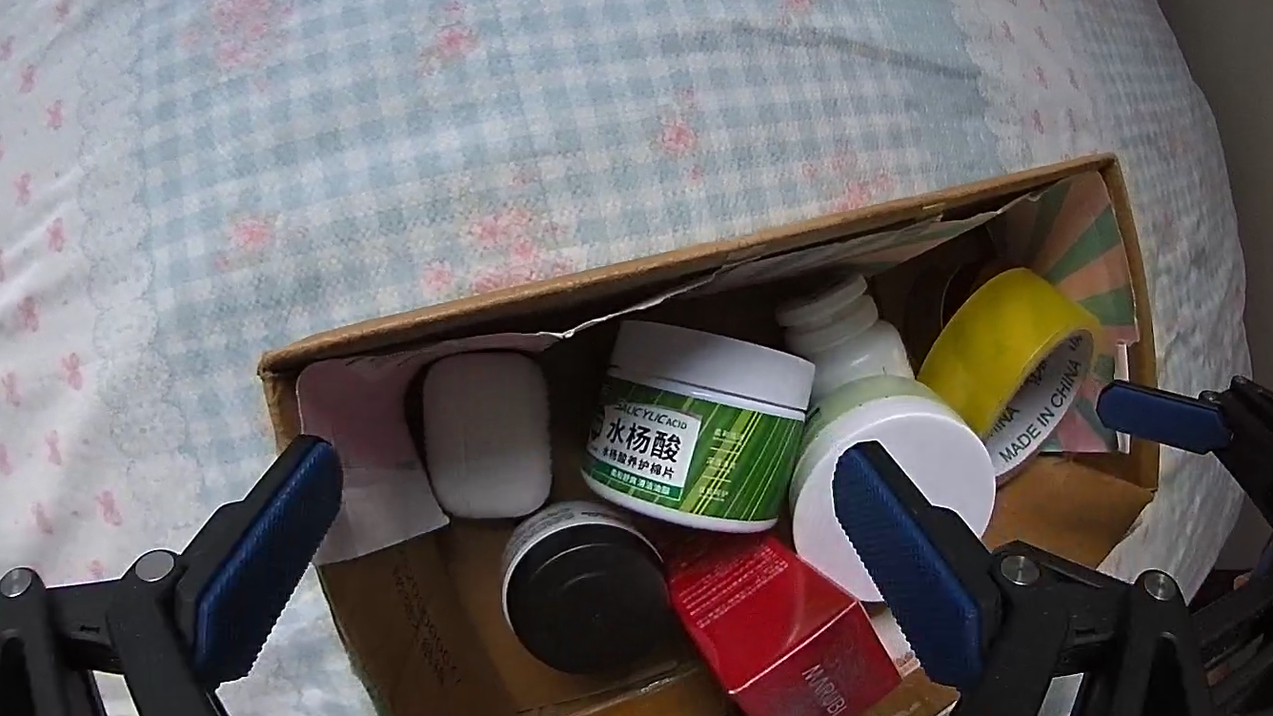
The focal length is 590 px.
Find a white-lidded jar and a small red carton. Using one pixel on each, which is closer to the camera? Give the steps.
White-lidded jar: pixel (697, 418), depth: about 15.7 cm
Small red carton: pixel (782, 637), depth: about 12.7 cm
Depths: 12.7 < 15.7
Answer: small red carton
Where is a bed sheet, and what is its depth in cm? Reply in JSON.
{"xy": [312, 13], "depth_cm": 20.7}
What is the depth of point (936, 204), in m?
0.141
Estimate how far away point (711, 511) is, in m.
0.152
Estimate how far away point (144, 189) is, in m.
0.188
